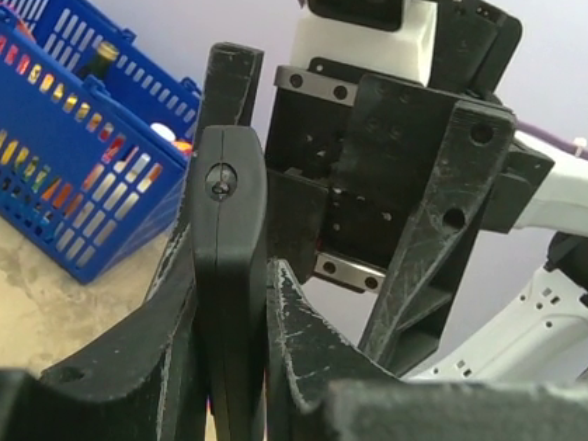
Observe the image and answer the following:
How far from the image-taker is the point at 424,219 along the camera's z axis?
199 millimetres

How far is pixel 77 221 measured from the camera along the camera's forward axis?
59.5cm

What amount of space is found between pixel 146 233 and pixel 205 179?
1.967 feet

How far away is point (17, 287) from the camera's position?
0.548 metres

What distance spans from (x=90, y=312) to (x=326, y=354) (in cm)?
56.3

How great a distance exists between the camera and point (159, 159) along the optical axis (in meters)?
0.535

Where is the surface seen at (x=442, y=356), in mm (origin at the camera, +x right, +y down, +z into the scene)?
(223, 203, 849)

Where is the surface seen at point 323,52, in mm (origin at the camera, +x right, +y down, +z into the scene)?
(13, -72, 232)

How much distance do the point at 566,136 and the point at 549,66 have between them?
94 millimetres

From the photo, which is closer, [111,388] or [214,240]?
[111,388]

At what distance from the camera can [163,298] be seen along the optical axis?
10.9 cm

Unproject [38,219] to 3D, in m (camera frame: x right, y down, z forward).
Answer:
(-0.288, -0.001, 0.604)

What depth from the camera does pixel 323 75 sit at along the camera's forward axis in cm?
23.2

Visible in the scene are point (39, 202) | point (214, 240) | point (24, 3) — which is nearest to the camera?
point (214, 240)

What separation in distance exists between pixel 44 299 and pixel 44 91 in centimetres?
21.5

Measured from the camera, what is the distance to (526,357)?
0.509m

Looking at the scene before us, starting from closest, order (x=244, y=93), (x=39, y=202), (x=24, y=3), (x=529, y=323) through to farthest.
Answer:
(x=244, y=93), (x=529, y=323), (x=39, y=202), (x=24, y=3)

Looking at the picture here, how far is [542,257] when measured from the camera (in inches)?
31.22

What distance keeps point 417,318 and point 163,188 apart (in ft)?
1.299

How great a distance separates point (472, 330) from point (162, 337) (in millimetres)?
816

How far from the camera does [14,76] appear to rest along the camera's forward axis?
21.55 inches

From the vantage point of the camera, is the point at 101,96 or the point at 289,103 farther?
the point at 101,96
